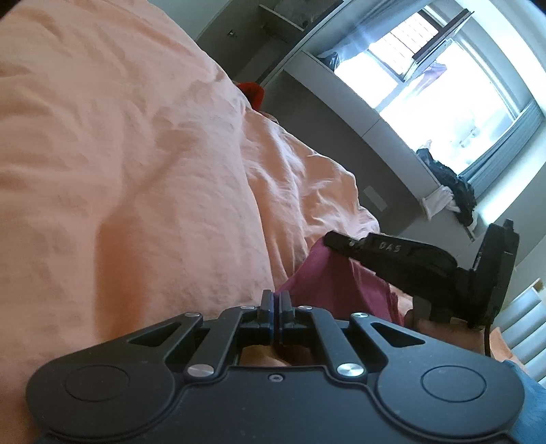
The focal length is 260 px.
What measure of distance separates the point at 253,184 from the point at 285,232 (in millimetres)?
83

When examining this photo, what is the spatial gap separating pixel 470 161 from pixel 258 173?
90.79 inches

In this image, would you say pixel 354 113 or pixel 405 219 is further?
pixel 405 219

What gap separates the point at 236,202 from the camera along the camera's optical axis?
199 millimetres

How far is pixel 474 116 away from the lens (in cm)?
176.9

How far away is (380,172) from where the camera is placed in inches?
77.74

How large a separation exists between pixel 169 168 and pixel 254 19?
6.439 feet

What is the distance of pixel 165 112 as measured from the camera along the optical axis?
23.4 cm

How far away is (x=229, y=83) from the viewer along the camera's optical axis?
0.535m

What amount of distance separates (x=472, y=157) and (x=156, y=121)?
2520mm

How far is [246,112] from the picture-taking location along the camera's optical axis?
1.813 feet

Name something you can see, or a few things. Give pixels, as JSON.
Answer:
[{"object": "bright window", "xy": [454, 89]}, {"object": "wrinkled orange bedsheet", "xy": [137, 171]}, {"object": "maroon garment", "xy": [338, 290]}]

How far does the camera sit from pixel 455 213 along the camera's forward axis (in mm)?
1440

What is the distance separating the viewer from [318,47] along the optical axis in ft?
4.683

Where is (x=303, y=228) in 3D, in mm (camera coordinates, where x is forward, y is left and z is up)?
(336, -36, 9)

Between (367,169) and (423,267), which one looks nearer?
(423,267)

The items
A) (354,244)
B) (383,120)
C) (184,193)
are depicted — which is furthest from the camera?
(383,120)

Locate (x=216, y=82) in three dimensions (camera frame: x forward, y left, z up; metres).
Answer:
(0.473, 0.131, 0.331)
